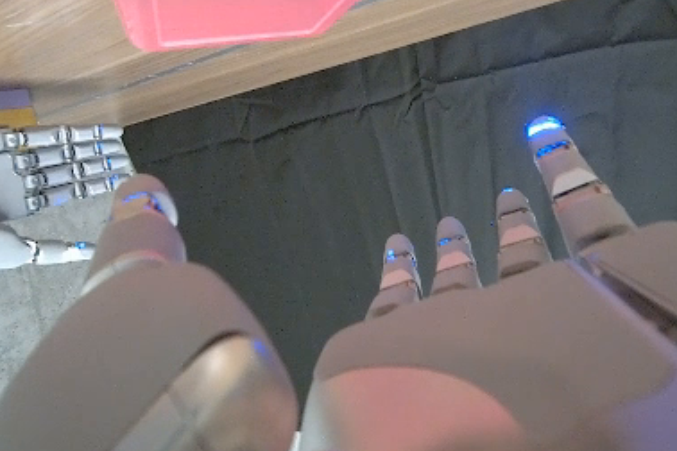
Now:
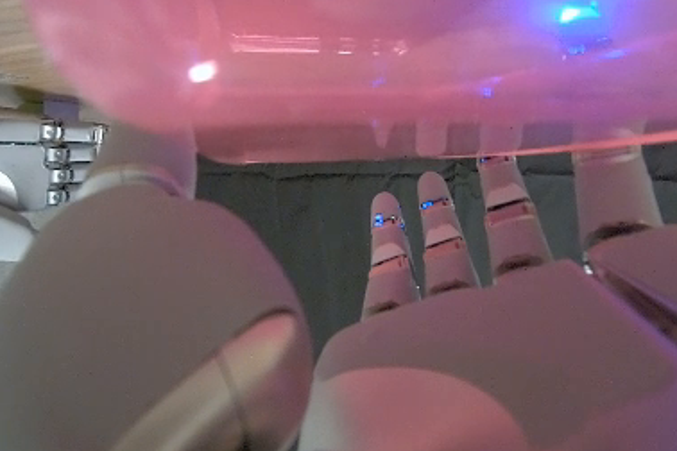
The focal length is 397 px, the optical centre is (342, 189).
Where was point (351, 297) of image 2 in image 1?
[349, 240]
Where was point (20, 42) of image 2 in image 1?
out of view
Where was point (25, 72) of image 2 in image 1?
out of view
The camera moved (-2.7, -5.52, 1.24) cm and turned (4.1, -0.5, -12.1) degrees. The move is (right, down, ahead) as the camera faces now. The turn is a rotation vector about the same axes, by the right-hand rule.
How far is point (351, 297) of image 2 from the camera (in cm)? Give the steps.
Match in image 1: (349, 240)
Lens distortion: small, but non-square pixels can throw off triangulation
Depth ≈ 86.4 cm
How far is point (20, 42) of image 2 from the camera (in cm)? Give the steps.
Match in image 1: out of view, so can't triangulate
Depth ≈ 23.0 cm
